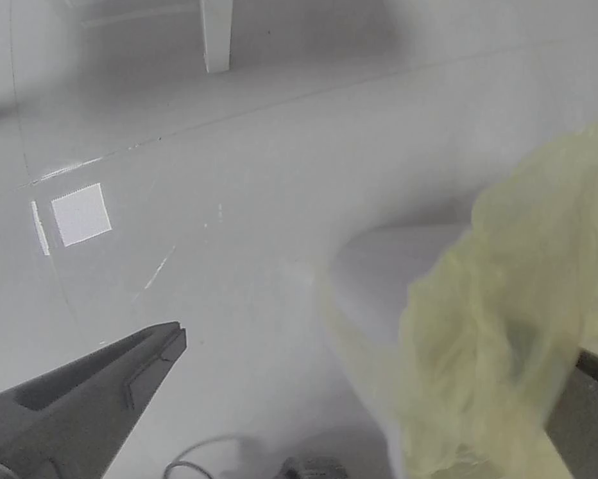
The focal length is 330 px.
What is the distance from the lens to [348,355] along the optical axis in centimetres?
40.5

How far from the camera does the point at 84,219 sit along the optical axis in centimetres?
33.0

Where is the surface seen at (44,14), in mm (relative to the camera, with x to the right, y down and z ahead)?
(-324, -253, 289)

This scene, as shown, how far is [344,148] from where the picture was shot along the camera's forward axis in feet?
1.261

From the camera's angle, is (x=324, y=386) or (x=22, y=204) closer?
(x=22, y=204)

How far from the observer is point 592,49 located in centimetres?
49.2

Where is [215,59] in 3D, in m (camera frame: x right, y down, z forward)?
(-0.091, -0.184, 0.310)

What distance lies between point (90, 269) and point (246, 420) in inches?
9.63

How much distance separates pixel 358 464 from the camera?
427mm

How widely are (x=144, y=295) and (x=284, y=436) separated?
9.37 inches

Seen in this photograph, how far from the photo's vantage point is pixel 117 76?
321 millimetres

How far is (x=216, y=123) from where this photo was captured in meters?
0.350

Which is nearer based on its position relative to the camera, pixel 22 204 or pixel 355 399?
pixel 22 204

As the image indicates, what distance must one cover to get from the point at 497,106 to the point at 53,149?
0.605 metres

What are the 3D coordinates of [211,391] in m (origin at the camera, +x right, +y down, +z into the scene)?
(-0.100, 0.176, 0.375)

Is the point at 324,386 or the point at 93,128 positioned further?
the point at 324,386

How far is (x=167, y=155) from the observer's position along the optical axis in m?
0.343

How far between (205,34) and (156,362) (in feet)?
0.900

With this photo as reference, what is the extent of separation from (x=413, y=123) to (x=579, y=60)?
486 millimetres

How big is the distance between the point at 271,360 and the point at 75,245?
0.250 metres

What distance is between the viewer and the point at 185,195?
1.151ft
